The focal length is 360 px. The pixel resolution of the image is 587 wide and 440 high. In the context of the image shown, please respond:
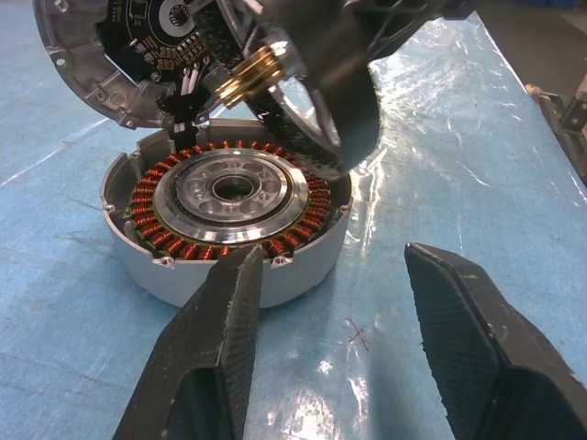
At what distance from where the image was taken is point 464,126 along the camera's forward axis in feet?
0.83

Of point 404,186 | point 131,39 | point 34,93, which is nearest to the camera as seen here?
point 131,39

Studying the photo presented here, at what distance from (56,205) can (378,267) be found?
151mm

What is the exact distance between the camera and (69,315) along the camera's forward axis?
12.5cm

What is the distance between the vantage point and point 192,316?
0.07 metres

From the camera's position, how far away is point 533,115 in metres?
0.27

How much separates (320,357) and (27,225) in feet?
0.46

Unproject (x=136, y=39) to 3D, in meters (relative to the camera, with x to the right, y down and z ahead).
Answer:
(-0.057, -0.065, 0.125)

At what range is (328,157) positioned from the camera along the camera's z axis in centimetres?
10.1

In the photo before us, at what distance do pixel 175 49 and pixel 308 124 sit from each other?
0.231 ft

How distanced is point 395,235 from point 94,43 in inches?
5.56

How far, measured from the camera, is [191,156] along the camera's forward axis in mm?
151

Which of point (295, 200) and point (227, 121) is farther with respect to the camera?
point (227, 121)

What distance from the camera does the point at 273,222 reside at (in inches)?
4.97

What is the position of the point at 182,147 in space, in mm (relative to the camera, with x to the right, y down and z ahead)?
(-51, -33, 156)

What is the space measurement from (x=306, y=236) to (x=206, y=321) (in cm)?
6.0

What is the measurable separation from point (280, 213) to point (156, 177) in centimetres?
5.3

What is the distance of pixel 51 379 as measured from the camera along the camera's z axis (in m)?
0.11

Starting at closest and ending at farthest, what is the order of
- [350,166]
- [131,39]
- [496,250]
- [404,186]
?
[350,166] < [131,39] < [496,250] < [404,186]

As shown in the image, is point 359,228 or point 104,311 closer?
point 104,311

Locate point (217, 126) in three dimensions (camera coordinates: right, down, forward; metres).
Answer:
(-0.037, -0.044, 0.164)

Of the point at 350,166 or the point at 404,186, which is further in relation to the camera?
the point at 404,186

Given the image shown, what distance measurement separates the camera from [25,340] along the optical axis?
118 mm
